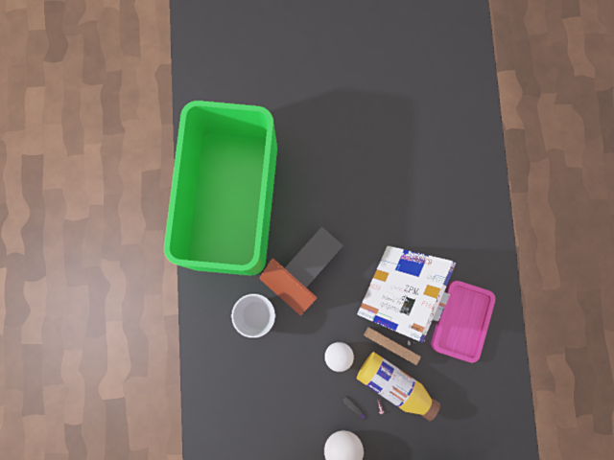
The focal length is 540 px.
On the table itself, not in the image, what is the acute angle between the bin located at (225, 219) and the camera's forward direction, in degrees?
about 1 degree
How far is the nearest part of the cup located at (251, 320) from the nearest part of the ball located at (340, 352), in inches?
about 4 inches
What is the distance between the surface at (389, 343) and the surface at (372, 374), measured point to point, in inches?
about 2 inches
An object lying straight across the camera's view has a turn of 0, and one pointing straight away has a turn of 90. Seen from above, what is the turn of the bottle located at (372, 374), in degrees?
about 34 degrees
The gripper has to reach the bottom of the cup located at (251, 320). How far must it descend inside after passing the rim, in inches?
about 2 inches
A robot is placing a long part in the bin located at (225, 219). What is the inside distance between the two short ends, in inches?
about 8 inches
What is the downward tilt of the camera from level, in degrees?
about 82 degrees
